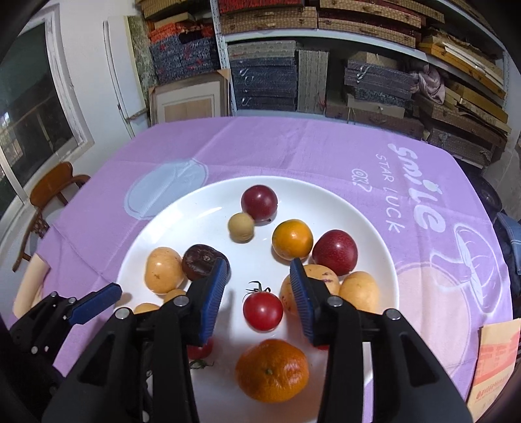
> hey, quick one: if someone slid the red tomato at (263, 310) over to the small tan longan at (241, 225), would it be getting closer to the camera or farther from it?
farther
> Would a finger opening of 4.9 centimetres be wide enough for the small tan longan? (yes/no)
yes
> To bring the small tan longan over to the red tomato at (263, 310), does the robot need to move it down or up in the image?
down
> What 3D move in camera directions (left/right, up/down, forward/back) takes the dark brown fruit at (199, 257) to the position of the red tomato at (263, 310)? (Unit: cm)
5.4 centimetres to the right, 3.2 centimetres down and 3.2 centimetres back
